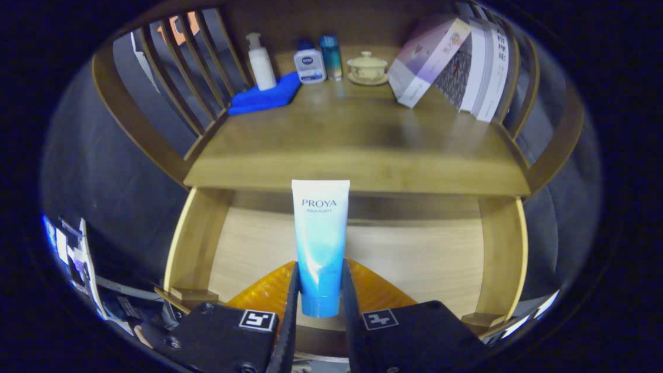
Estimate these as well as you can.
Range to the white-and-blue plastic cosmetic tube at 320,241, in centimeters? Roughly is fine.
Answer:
12cm
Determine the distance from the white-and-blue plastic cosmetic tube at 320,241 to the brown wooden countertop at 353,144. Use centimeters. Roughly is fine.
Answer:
16cm
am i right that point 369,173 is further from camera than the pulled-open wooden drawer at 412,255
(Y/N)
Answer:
N
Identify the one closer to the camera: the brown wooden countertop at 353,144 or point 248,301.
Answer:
point 248,301
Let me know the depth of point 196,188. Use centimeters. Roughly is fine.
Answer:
24cm
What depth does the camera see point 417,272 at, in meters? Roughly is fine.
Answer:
0.24m
